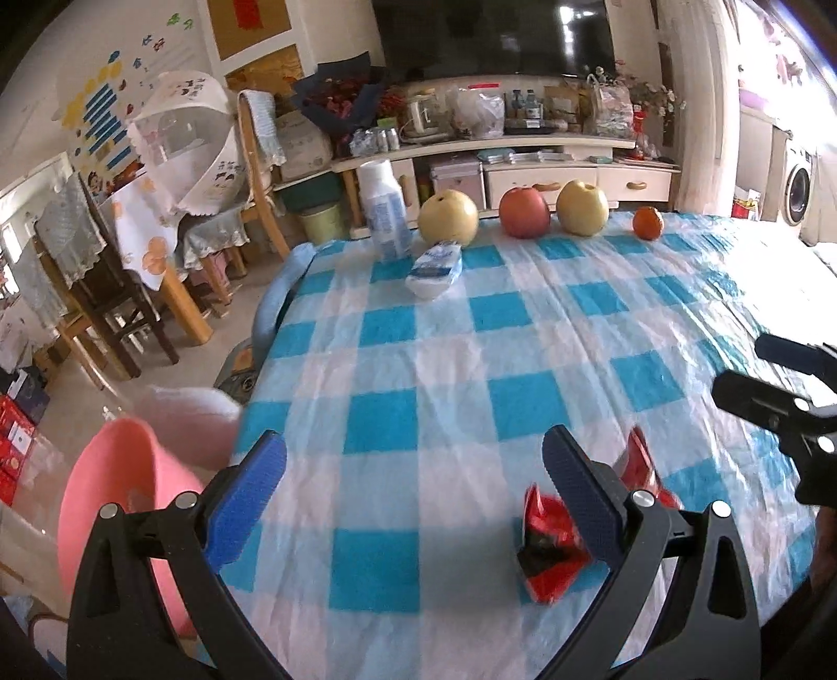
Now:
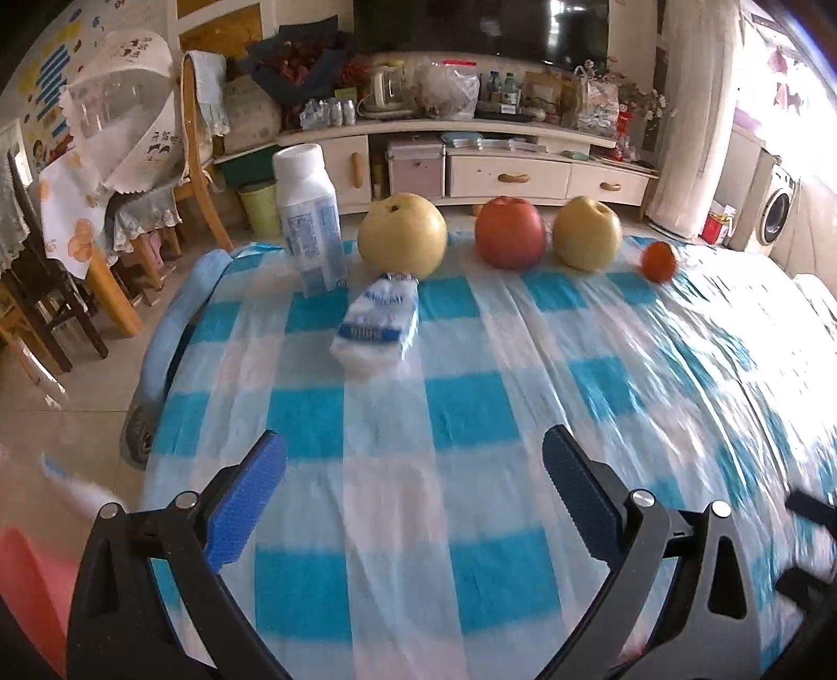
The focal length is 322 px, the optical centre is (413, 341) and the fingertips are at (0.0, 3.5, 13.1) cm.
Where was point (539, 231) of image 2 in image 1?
[543, 207]
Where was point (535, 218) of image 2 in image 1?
[539, 198]
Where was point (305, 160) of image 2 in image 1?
[378, 168]
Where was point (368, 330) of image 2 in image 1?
[429, 270]
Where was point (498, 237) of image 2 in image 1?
[515, 215]
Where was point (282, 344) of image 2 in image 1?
[369, 289]
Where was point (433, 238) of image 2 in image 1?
[470, 217]
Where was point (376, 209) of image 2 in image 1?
[429, 202]
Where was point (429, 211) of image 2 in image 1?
[466, 200]
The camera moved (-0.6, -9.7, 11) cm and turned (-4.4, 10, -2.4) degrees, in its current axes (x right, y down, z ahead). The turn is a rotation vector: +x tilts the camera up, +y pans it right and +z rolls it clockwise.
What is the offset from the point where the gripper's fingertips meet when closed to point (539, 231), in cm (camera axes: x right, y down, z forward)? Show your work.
In image 1: (543, 207)
Lens distortion: too large to triangulate
Estimated depth ≈ 27.9 cm
Right of the camera ≈ 12.1 cm
Down from the camera ≈ -10.5 cm
From the fingertips = (right, down, depth) - fingertips = (12.1, -10.5, 27.9) - (0.0, 3.5, 13.1) = (12.1, -14.0, 14.8) cm
Would closing now pinch that exact spot? no
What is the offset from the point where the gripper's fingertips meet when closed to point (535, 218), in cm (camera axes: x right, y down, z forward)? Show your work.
In image 1: (539, 198)
Lens distortion: too large to triangulate
Estimated depth ≈ 27.6 cm
Right of the camera ≈ 11.7 cm
Down from the camera ≈ -11.7 cm
From the fingertips = (right, down, depth) - fingertips = (11.7, -11.7, 27.6) - (0.0, 3.5, 13.1) = (11.7, -15.2, 14.5) cm
Would closing now pinch that exact spot? no
